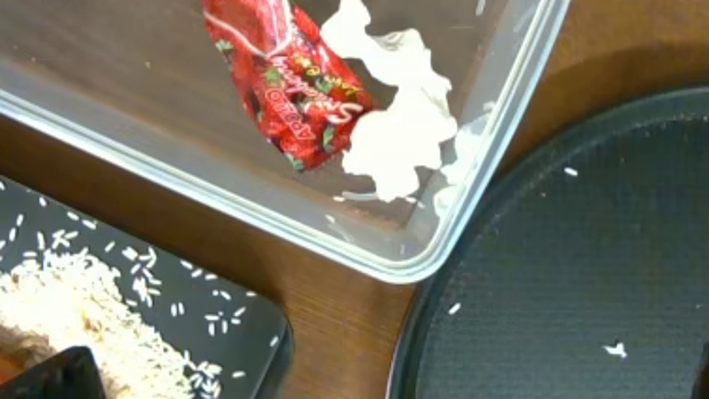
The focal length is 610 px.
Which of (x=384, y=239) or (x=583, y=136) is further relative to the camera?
(x=583, y=136)

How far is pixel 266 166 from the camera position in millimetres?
324

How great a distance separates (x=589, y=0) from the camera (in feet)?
1.04

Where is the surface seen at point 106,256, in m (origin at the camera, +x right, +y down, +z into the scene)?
(-0.126, 0.029, 0.325)

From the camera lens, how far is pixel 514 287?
12.53 inches

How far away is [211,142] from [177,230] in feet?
0.16

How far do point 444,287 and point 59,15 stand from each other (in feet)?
0.81

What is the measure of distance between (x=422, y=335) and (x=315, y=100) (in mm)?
132

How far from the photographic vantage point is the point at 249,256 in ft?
1.07

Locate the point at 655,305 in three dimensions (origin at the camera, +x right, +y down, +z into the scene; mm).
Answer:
(160, 57, 316)

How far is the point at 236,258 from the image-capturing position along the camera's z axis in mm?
327

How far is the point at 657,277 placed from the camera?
12.41 inches

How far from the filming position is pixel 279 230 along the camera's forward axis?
0.23 meters

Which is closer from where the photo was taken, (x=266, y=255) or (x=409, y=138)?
(x=409, y=138)

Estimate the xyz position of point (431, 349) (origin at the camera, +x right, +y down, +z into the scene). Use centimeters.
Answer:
(4.1, 7.7, 32.1)

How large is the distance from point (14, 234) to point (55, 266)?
1.06 inches

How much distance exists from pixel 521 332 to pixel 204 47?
22.4cm

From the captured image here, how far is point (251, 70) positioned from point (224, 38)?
0.068 feet

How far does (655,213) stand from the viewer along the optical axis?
0.31 m

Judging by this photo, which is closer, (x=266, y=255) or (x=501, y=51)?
(x=501, y=51)

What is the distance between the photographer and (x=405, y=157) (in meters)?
0.30
